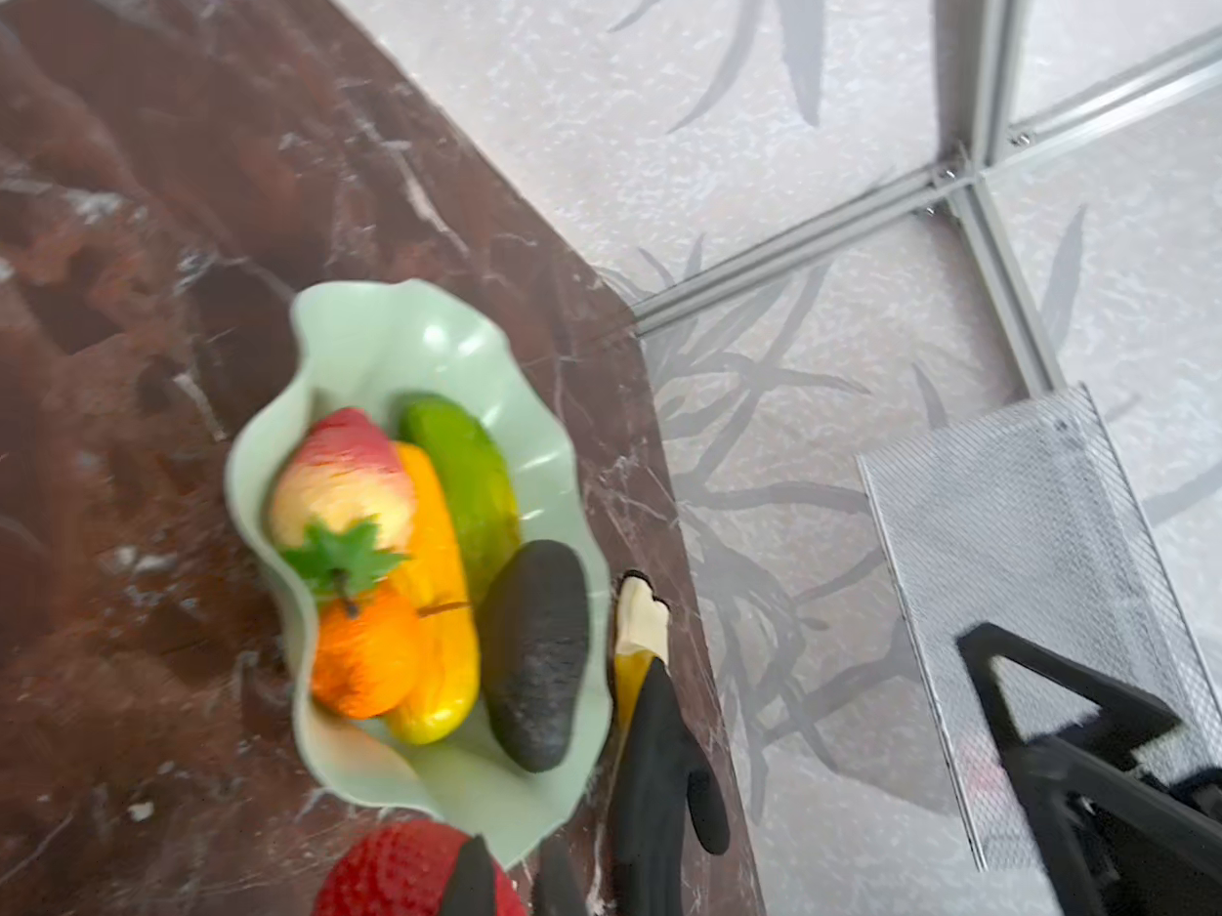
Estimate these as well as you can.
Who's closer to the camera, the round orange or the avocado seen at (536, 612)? The round orange.
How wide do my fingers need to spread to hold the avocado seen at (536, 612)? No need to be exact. About 0.04 meters.
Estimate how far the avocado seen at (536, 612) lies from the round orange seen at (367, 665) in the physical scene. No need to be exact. About 0.08 meters.
